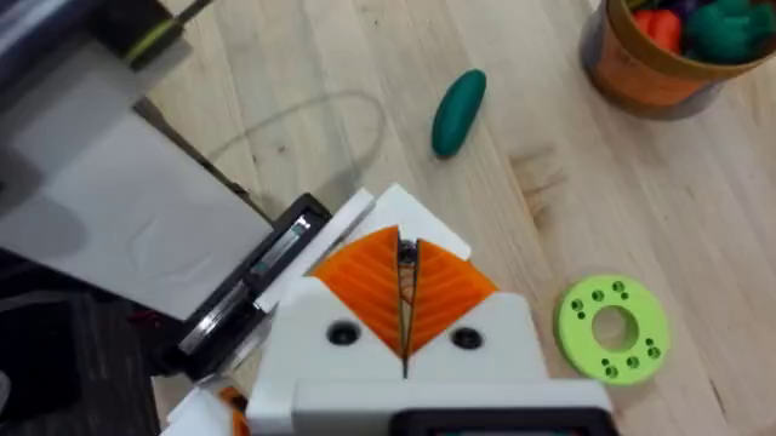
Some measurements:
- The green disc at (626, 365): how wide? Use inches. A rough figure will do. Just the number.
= 4
